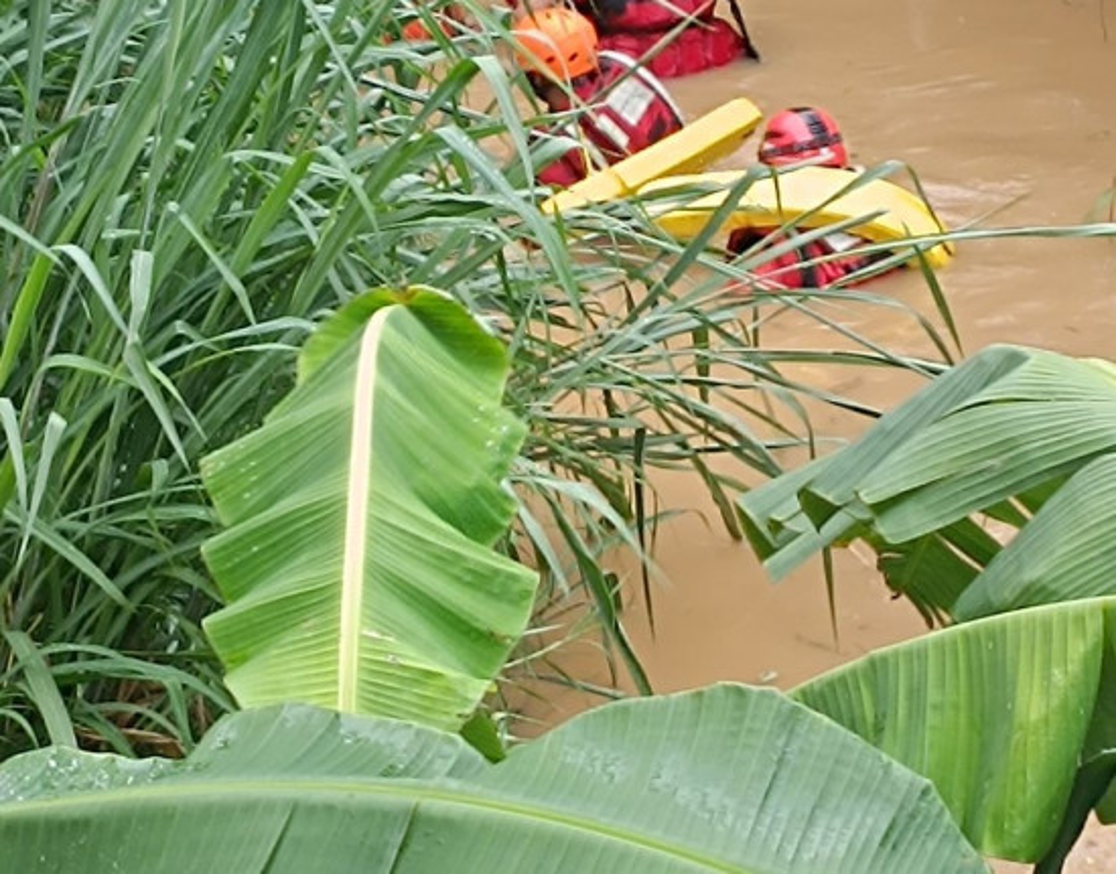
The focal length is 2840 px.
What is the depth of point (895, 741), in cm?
432.3
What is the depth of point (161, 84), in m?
5.109
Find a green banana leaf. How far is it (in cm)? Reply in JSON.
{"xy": [372, 520], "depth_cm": 440.1}
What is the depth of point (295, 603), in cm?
433.6
